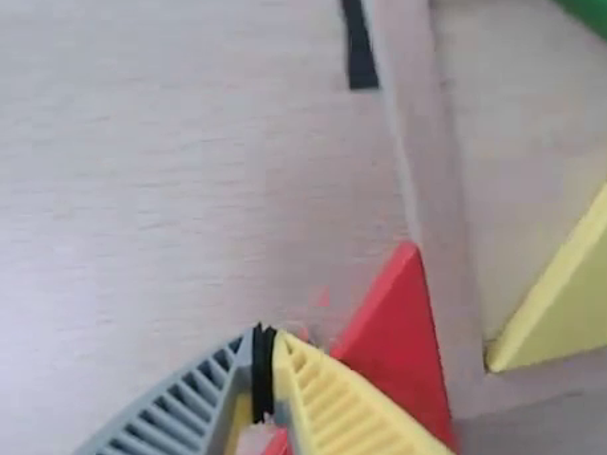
Say how far the red triangle at pixel [395, 337] is from point [153, 39]. (Unit: centimetres) Leave out the unit. -> 8.4
Distance, point [271, 90] to point [214, 57]? (Unit: centimetres) Leave out the unit. -> 1.4
I'd like the distance from the camera to point [393, 301]. (Unit: centimetres) Leave out the unit. -> 13.9
Tell me how far it is between point [393, 301] and point [529, 69]. (Unit: centimetres) Leave out the unit. -> 5.8
How far from the camera would you say the red triangle at pixel [395, 337] is? (Unit: centimetres) Leave out the unit. -> 14.1
How far is point [193, 247] from me, looking through this camera? (Unit: centimetres) Leave out the unit. -> 13.6
Looking at this photo, what's the depth of point [271, 90]? (Unit: centimetres) Leave out the unit. -> 13.0
